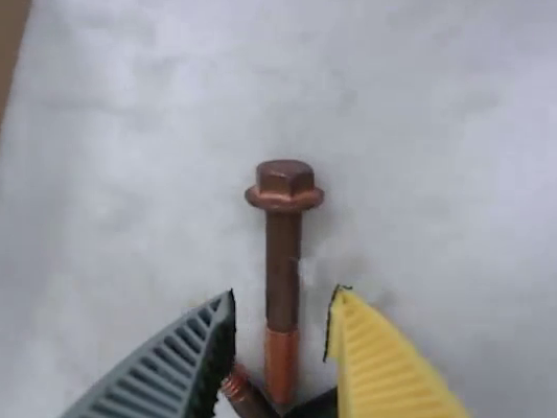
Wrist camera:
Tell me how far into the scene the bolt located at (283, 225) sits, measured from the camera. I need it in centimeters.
The camera is separated from the bolt located at (283, 225) by 13.5 cm.
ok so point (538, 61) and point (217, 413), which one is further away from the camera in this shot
Of the pair point (538, 61) and point (217, 413), the one farther out is point (217, 413).
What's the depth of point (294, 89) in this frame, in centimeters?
Point (294, 89) sits 13.6 cm from the camera.
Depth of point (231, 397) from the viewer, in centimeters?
The distance between the lens and point (231, 397) is 15.3 cm.
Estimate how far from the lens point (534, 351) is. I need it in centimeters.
Point (534, 351) appears at a camera distance of 15.0 cm.
